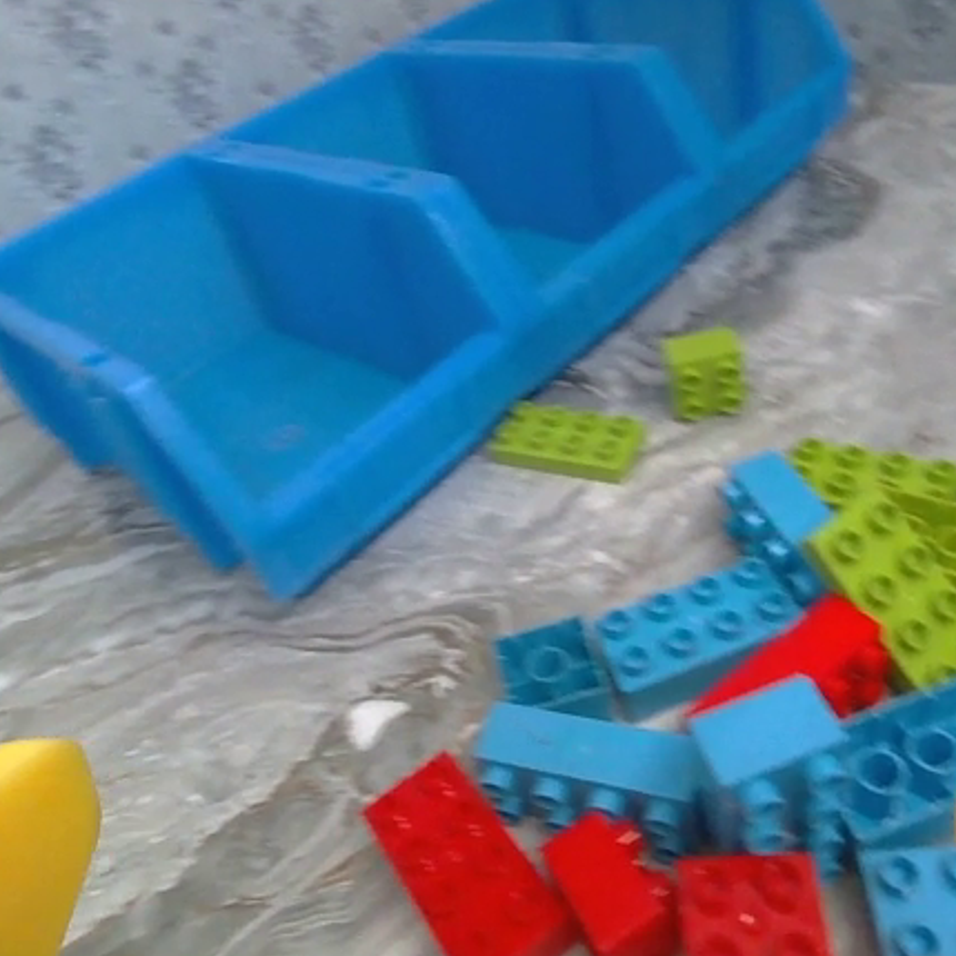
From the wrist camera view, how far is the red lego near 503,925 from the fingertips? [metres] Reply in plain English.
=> Distance from the fingertips to the red lego near 503,925: 0.155 meters.
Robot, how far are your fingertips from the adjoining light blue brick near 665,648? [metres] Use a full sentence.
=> The separation between the fingertips and the adjoining light blue brick near 665,648 measures 0.192 meters.
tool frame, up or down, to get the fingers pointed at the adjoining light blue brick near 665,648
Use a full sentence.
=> In the gripper's own frame, the vertical direction toward the adjoining light blue brick near 665,648 is down.
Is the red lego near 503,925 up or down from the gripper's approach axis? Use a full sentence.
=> In the tool frame, the vertical direction toward the red lego near 503,925 is down.
